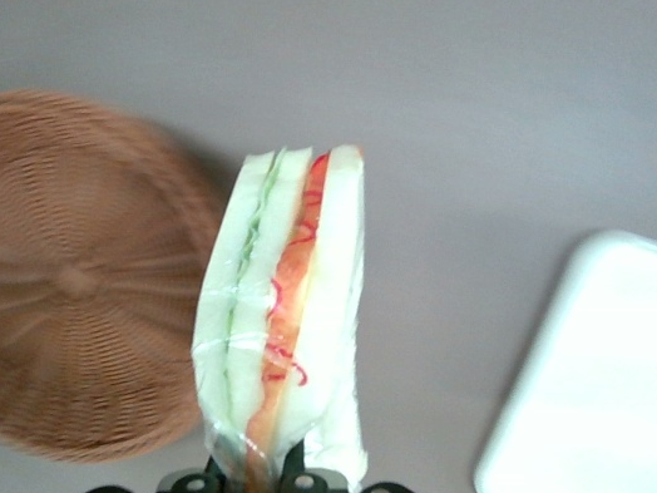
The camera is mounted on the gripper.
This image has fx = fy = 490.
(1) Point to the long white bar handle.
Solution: There isn't a long white bar handle in this view.
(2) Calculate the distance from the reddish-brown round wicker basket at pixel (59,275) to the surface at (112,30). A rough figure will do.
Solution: roughly 20 cm
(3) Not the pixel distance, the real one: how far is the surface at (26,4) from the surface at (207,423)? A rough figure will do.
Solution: roughly 40 cm
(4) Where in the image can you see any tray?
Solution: (623,399)
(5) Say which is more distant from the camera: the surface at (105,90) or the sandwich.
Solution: the surface at (105,90)
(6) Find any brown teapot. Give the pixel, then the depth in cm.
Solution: I can't spot any brown teapot.
